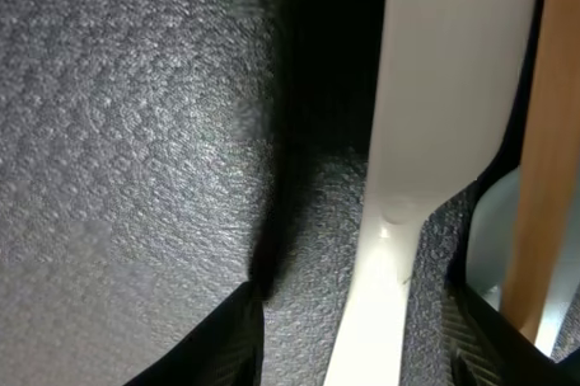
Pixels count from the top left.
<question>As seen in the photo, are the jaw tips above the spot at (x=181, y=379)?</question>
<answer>Yes.</answer>
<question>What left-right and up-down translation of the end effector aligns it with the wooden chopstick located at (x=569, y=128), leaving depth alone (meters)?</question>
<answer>The offset is 0.039 m to the right and 0.046 m up.</answer>
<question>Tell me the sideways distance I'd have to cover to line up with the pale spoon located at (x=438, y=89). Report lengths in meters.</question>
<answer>Roughly 0.015 m to the right.</answer>
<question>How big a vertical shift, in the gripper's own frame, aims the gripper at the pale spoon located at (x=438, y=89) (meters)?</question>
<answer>0.053 m up in the wrist view.</answer>
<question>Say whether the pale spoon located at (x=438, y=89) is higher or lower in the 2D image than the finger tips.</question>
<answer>In the 2D image, the pale spoon located at (x=438, y=89) appears higher than the finger tips.</answer>
